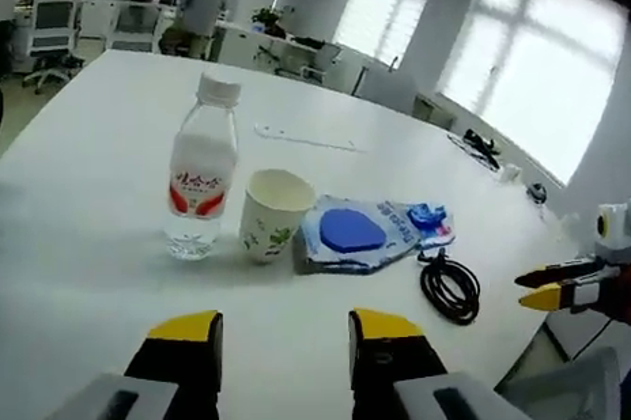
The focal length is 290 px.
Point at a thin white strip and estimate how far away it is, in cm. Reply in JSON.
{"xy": [312, 139], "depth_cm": 64.6}
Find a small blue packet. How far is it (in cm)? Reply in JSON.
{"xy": [427, 218], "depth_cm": 46.6}
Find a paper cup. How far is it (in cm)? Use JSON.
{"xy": [275, 215], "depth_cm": 25.5}
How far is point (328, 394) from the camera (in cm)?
19.6
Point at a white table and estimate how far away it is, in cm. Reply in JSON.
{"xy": [46, 272], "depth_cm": 18.8}
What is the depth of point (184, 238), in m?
0.247
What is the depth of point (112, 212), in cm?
28.1
